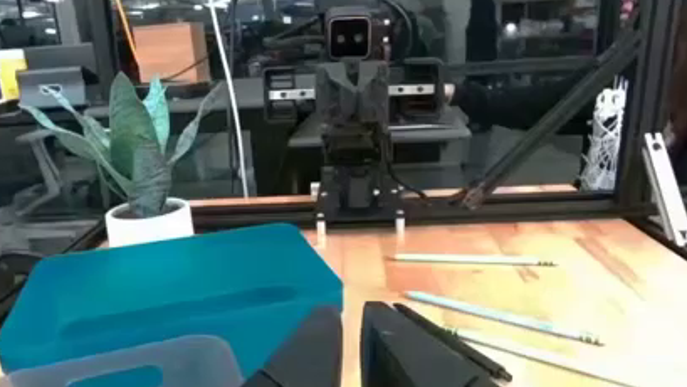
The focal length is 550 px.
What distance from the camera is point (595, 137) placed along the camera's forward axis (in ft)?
2.607

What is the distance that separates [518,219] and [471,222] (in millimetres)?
64

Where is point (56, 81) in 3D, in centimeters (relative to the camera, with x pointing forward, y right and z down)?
(182.9, -99.2, -38.6)

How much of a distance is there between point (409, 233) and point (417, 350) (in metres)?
0.655

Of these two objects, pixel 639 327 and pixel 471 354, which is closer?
pixel 471 354

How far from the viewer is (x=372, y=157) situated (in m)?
0.730

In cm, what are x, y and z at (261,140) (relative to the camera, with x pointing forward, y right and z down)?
(111.5, -17.0, -10.7)

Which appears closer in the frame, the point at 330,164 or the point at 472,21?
the point at 330,164

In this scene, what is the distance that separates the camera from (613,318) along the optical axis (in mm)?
495

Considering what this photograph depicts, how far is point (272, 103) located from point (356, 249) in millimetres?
212

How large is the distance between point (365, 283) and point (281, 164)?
0.589m

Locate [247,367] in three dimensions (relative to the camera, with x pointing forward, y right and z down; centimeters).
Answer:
(40.5, -7.4, 13.3)

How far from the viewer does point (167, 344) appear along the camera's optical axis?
31.5 centimetres

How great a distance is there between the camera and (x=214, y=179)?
116.2 centimetres

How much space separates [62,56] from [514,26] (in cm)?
218.1

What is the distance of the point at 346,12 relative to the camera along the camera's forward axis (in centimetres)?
57.7

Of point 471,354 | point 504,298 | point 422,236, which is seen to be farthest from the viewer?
point 422,236

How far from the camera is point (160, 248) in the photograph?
53.1 centimetres

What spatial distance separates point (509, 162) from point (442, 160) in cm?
38.4

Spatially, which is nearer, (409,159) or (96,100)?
(409,159)

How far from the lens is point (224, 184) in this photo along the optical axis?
3.817 feet

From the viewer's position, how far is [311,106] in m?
0.607

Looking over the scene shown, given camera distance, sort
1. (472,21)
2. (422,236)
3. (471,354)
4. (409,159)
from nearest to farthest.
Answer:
(471,354)
(422,236)
(409,159)
(472,21)
